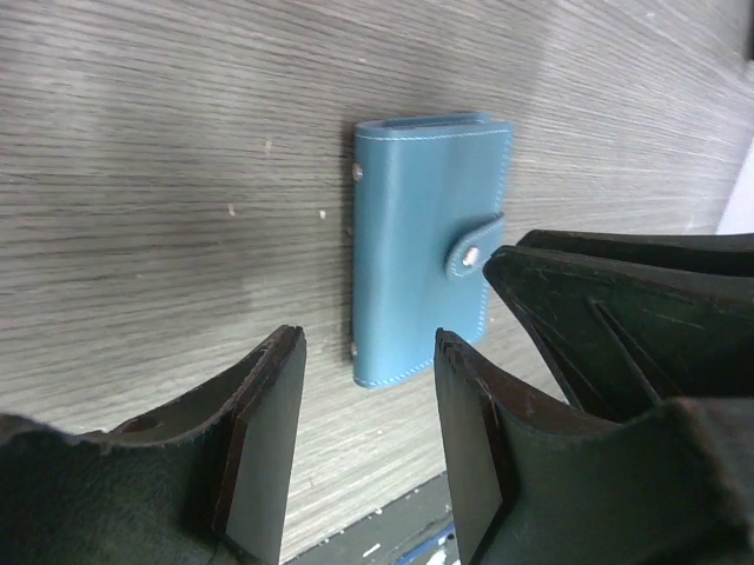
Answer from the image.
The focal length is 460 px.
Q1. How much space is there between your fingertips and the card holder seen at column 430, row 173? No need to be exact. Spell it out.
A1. sixty-four millimetres

